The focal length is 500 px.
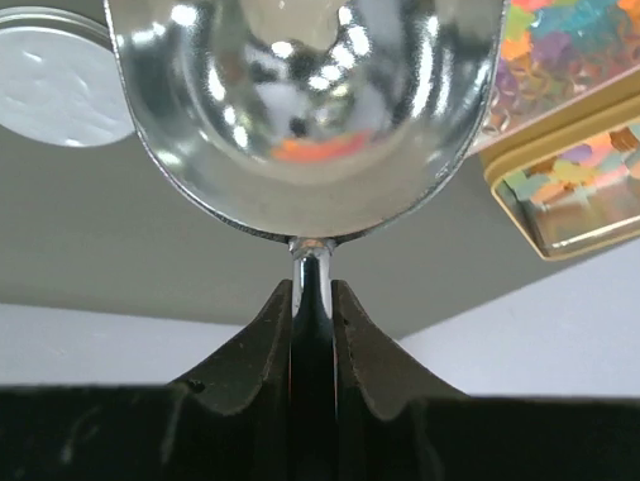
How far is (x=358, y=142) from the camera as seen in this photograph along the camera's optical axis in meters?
0.108

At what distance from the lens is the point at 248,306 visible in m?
0.592

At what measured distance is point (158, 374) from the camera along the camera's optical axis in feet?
1.992

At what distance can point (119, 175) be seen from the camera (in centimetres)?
33.4

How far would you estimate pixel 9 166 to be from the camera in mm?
312

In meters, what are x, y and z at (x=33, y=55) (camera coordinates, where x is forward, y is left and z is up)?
(0.228, 0.134, 0.086)

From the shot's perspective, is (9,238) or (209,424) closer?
(209,424)

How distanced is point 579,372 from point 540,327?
7.3 centimetres

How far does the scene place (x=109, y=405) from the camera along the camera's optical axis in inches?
1.33

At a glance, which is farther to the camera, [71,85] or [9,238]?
[9,238]

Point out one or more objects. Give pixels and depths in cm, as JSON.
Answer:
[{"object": "metal scoop", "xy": [305, 128], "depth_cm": 10.6}]

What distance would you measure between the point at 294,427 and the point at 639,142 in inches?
14.98

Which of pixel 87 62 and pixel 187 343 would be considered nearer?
pixel 87 62

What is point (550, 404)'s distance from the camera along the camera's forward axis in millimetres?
33

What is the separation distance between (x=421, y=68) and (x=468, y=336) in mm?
680

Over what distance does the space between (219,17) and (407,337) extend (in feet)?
2.533

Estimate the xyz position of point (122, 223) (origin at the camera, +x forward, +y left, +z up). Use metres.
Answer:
(0.389, 0.155, 0.014)

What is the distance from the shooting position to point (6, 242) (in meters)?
0.392
